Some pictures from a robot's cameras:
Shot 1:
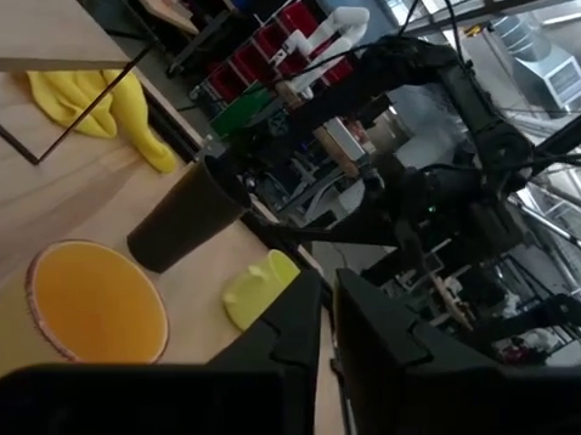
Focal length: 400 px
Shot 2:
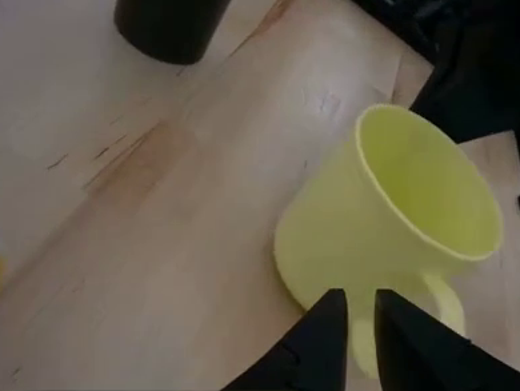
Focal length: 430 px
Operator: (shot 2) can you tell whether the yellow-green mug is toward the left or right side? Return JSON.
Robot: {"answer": "right"}
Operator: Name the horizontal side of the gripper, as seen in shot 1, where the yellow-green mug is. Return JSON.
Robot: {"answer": "left"}
